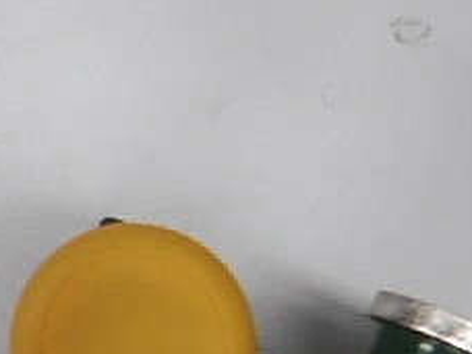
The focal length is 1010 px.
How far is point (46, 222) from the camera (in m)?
0.23
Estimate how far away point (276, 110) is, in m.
0.23
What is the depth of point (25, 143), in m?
0.23
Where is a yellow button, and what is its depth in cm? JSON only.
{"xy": [135, 330], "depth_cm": 15.6}
